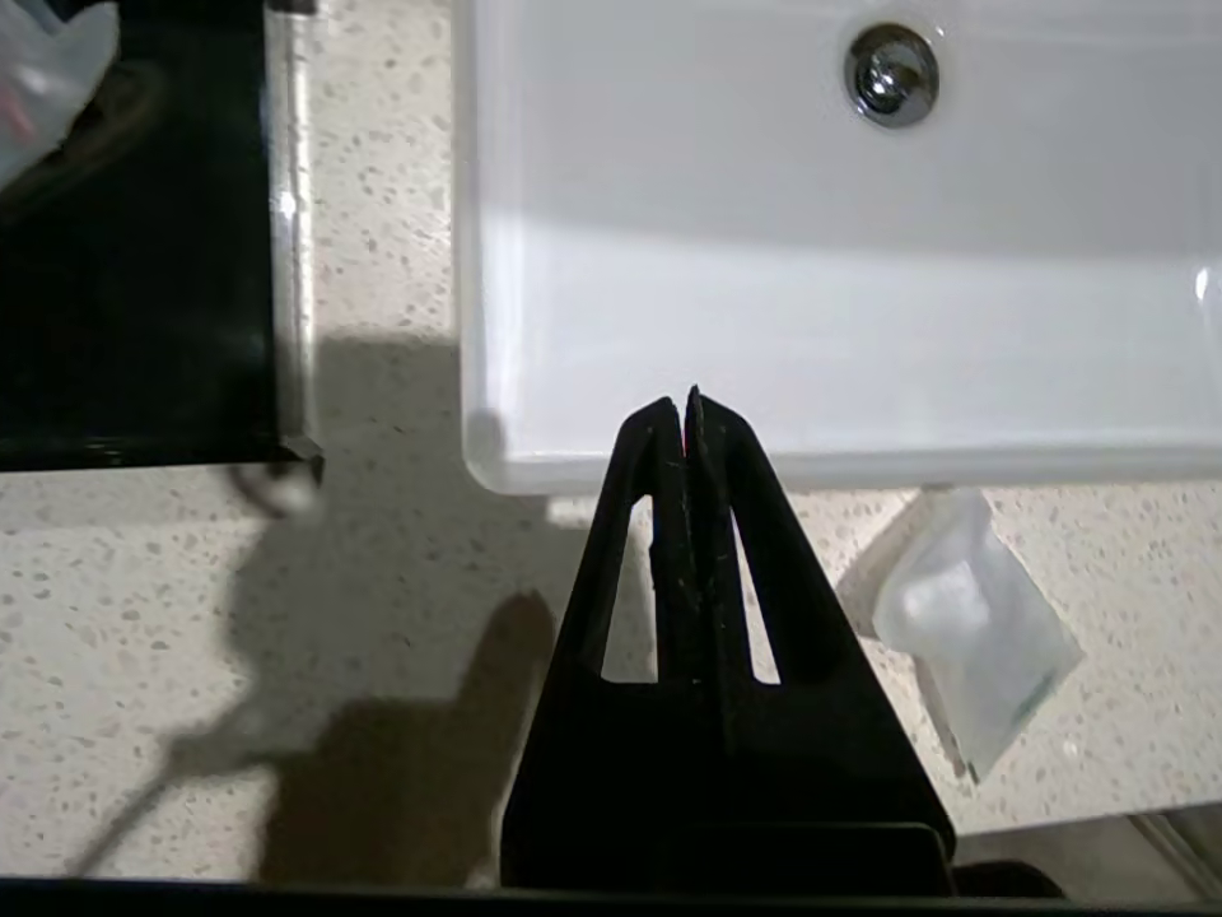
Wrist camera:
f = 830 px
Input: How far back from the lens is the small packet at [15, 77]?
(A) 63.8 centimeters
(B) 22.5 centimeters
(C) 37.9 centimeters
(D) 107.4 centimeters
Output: (B) 22.5 centimeters
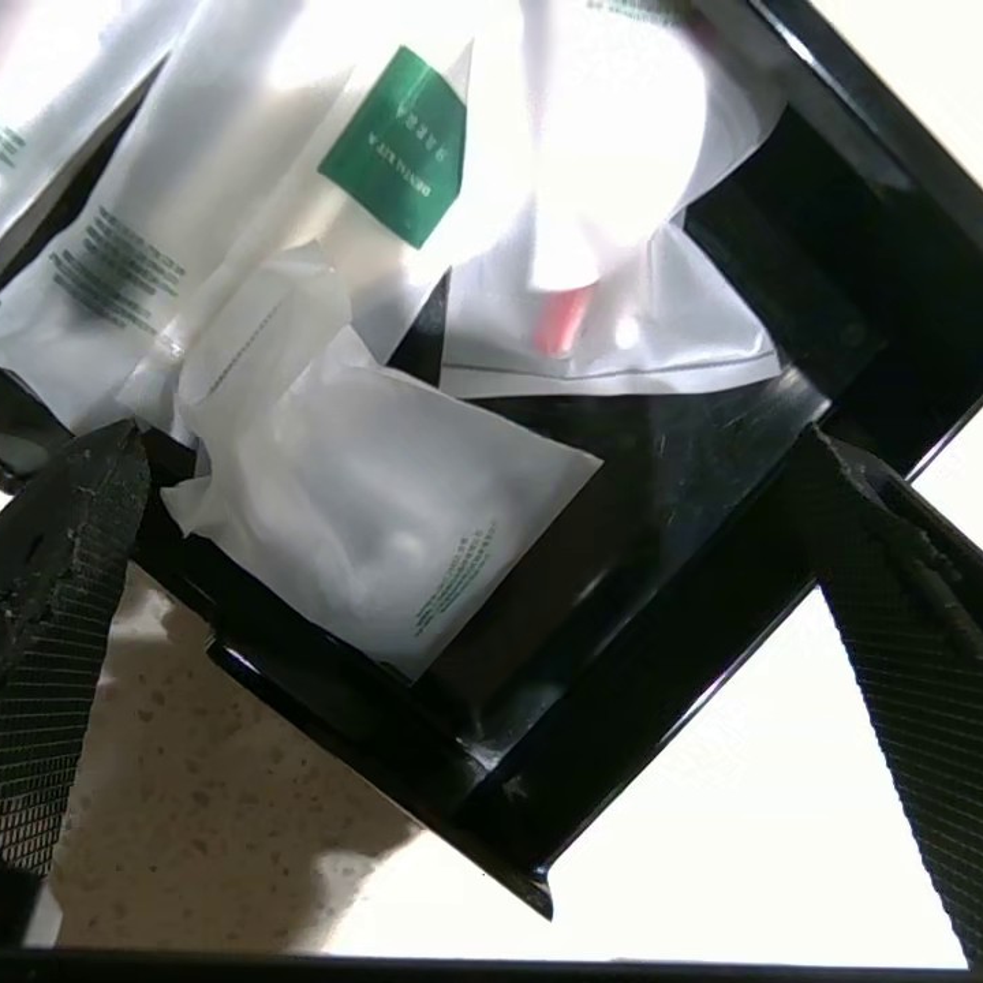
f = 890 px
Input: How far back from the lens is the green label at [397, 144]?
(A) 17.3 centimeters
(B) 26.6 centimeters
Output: (A) 17.3 centimeters
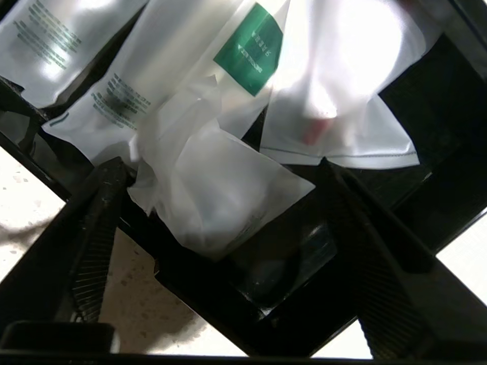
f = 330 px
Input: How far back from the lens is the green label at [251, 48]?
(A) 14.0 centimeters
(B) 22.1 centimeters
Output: (A) 14.0 centimeters
